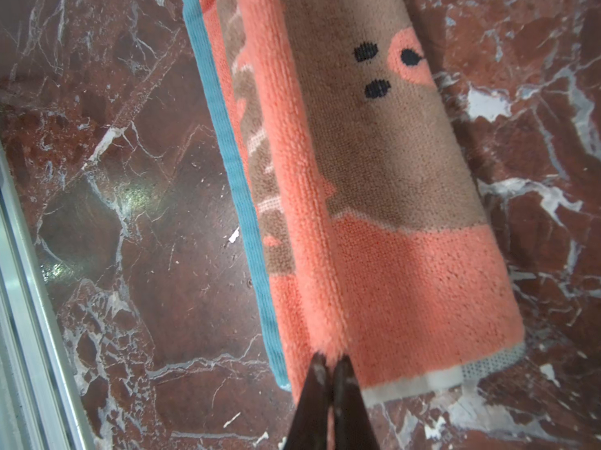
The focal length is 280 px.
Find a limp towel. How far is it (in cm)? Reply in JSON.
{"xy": [379, 272], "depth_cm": 12.1}
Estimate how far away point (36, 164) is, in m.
0.248
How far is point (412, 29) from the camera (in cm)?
13.8
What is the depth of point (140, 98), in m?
0.213
